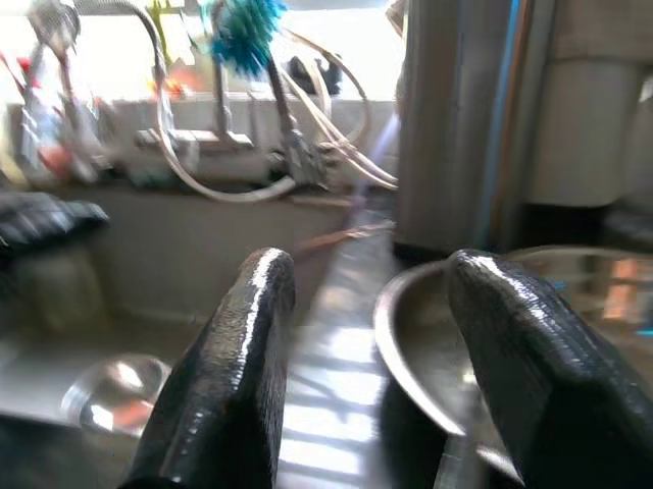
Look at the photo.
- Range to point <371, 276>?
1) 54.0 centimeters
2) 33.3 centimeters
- 2
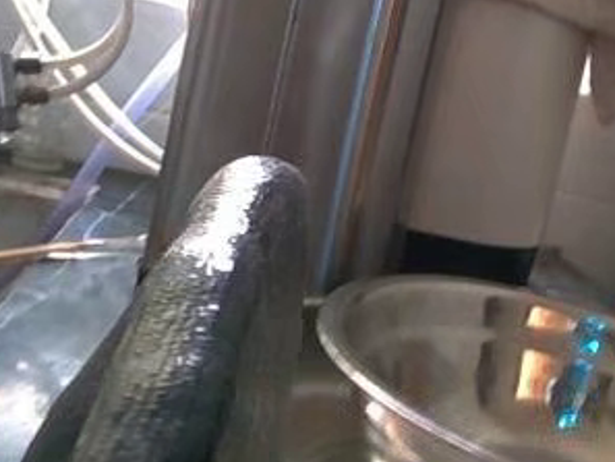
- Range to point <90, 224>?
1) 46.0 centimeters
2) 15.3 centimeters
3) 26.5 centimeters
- 1
